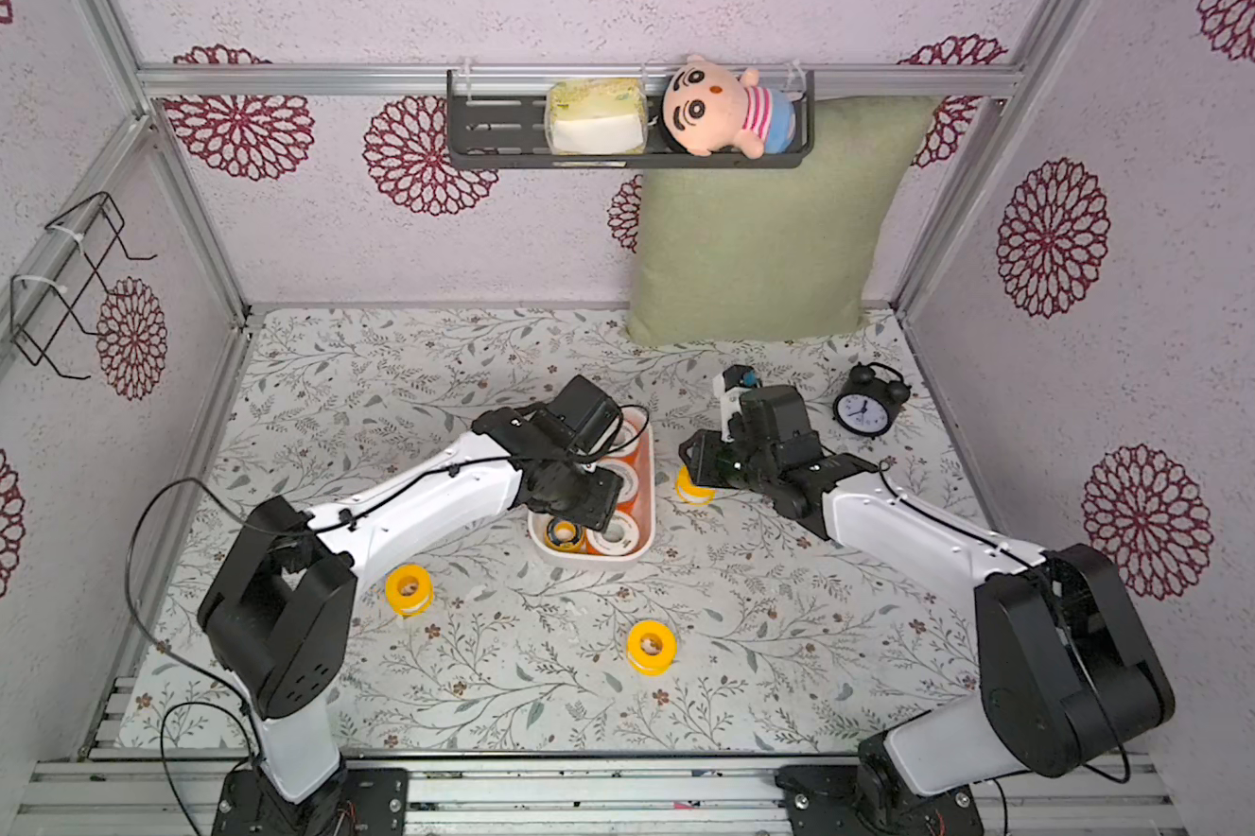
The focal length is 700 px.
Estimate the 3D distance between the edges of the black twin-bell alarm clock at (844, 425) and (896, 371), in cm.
10.9
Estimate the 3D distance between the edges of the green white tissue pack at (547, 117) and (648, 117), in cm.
13.2
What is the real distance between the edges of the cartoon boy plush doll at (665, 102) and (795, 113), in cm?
16.9
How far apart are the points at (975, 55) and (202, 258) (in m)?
1.198
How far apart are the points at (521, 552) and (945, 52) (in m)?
0.896
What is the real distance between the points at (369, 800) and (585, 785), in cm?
23.5
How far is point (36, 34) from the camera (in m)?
0.779
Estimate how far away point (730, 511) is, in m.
0.993
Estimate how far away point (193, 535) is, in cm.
96.9
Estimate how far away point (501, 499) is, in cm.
60.0
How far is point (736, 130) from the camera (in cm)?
88.6
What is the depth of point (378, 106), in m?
1.004
